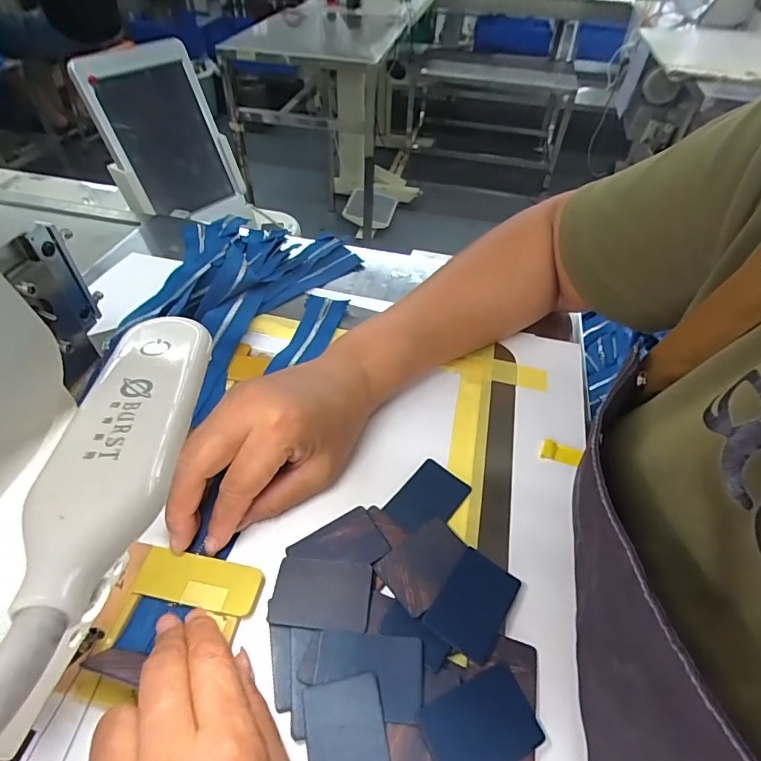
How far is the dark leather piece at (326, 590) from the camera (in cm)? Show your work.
Opposite edges: (269, 601), (370, 601)
Physical size ≈ 5.4 cm
Size in pixels = 370 − 269 = 101 px
Focal length ≈ 460 px
Distance from the camera = focal length × physical size ÷ size in pixels = 460 × 5.4 ÷ 101 = 24.6 cm
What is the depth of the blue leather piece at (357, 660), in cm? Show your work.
Opposite edges: (313, 679), (422, 678)
Physical size ≈ 5.2 cm
Size in pixels = √((422 − 313)² + (679 − 678)²) = 109 px
Distance from the camera = focal length × physical size ÷ size in pixels = 460 × 5.2 ÷ 109 = 21.9 cm
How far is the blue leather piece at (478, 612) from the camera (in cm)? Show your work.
Opposite edges: (501, 568), (451, 646)
Physical size ≈ 5.0 cm
Size in pixels = √((501 − 451)² + (646 − 568)²) = 93 px
Distance from the camera = focal length × physical size ÷ size in pixels = 460 × 5.0 ÷ 93 = 24.7 cm
